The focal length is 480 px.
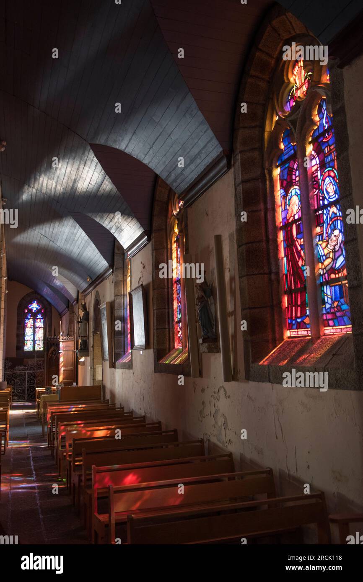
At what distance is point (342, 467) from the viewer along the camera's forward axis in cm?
370

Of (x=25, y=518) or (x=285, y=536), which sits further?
(x=25, y=518)

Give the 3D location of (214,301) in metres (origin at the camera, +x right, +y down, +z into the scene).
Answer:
(0.41, 0.13, 6.05)

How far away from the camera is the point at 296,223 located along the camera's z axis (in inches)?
197

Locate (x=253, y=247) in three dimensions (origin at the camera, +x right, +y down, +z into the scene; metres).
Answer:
(0.80, -0.48, 5.34)

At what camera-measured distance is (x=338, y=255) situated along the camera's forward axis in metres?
4.28

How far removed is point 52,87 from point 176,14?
3.02m

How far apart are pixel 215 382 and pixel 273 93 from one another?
11.5ft

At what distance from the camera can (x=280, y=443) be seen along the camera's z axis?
4.62 metres

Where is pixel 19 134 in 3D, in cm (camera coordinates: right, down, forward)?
(-315, -304, 937)

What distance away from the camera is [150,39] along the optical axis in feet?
18.1

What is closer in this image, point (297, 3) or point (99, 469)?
point (297, 3)

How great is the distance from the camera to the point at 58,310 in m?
27.5

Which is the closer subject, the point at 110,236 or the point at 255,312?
the point at 255,312

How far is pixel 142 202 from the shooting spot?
354 inches

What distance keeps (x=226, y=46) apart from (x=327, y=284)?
293 centimetres

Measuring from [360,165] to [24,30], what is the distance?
514 cm

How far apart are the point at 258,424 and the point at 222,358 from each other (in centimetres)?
88

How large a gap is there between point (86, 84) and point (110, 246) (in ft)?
19.1

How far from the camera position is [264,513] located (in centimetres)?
343

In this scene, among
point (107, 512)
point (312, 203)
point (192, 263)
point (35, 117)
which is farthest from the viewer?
point (35, 117)

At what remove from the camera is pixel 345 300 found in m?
4.20

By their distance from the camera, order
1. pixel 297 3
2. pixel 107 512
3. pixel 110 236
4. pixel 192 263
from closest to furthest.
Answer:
pixel 297 3, pixel 107 512, pixel 192 263, pixel 110 236
